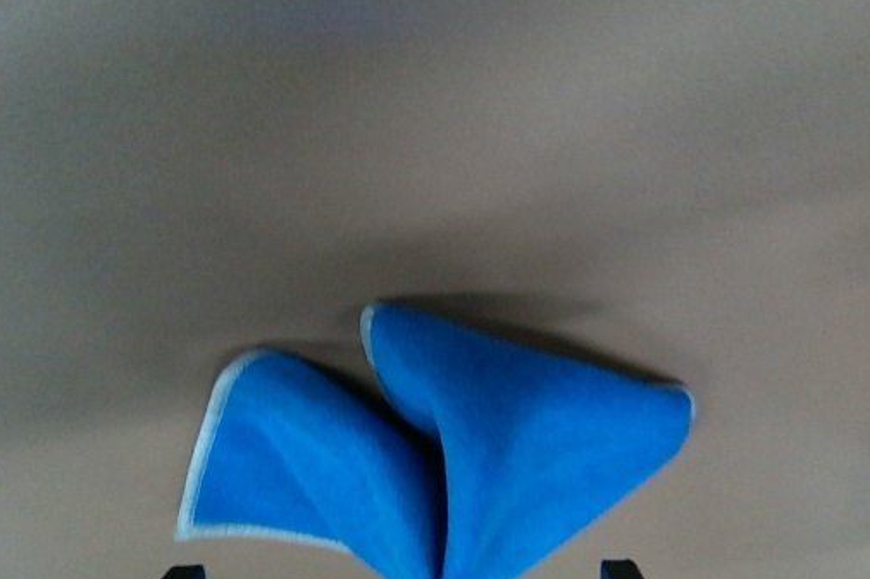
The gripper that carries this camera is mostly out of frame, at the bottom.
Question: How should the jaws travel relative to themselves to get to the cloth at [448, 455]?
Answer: 10 mm right, 12 mm up, 54 mm forward

